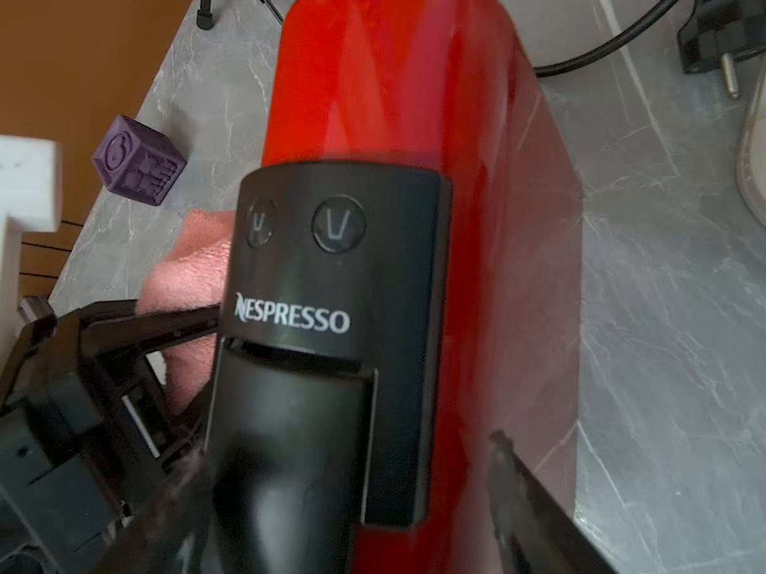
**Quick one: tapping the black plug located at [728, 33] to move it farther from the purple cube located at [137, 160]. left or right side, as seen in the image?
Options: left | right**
left

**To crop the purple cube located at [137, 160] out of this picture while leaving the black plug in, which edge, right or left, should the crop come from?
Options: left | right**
left

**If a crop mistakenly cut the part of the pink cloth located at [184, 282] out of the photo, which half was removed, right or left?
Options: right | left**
left

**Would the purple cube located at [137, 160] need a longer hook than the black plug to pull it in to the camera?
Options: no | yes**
yes

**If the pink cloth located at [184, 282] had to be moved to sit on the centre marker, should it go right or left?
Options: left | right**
right

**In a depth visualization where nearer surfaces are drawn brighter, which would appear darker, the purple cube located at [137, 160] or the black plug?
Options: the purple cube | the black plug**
the purple cube

